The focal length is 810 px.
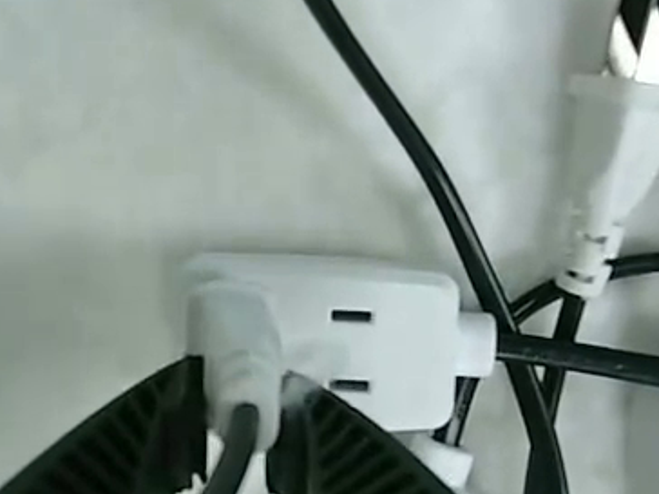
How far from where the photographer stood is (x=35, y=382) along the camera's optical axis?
148 mm

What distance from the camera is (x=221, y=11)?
141mm

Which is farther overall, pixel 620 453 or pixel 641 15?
pixel 620 453

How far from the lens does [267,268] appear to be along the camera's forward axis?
14.0 cm

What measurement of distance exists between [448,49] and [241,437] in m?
0.075

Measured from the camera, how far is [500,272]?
15.1 cm

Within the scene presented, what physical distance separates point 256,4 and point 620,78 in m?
0.060

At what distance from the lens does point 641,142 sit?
0.132 metres

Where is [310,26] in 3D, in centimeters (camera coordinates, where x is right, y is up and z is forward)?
(-0.3, 3.8, 14.2)

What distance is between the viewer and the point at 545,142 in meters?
0.148

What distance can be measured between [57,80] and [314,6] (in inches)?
1.81

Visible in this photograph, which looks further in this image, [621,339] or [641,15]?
[621,339]

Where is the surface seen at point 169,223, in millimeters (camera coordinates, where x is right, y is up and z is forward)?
(-29, 4, 146)

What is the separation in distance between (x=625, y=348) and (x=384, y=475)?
0.069m

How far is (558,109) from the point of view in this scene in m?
0.147

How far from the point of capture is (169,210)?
0.145m

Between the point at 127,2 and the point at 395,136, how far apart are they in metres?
0.051

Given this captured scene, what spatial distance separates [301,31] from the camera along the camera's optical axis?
0.467 ft

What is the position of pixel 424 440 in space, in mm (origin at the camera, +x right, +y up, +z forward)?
(17, -36, 150)

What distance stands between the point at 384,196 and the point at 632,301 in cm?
5.0
